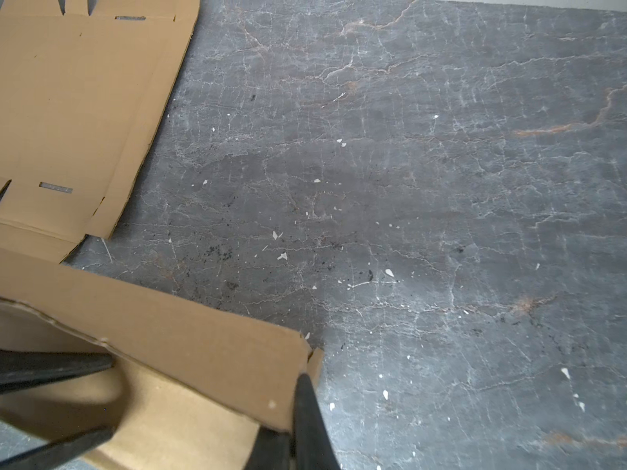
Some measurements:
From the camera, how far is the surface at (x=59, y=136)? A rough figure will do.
The camera is 35 centimeters from the surface at (x=59, y=136).

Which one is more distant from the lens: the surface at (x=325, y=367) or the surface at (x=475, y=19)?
I think the surface at (x=475, y=19).

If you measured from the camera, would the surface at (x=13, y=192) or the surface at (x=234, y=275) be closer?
The surface at (x=234, y=275) is the nearer one.

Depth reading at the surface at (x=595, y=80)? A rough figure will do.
The surface at (x=595, y=80) sits about 31 centimeters away.

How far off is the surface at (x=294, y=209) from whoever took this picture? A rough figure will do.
30 centimeters, roughly.

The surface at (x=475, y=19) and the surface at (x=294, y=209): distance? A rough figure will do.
I'd say 31 centimeters.

